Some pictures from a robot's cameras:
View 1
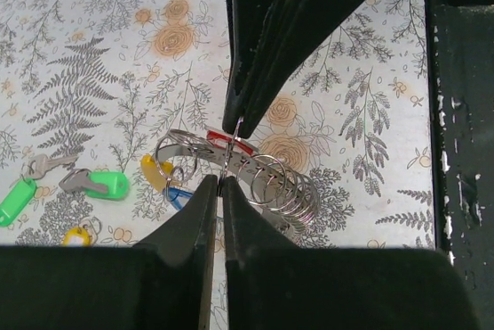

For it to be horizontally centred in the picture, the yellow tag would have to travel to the right.
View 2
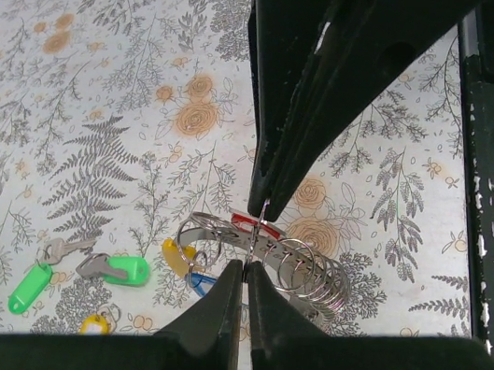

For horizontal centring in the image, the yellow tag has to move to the right.
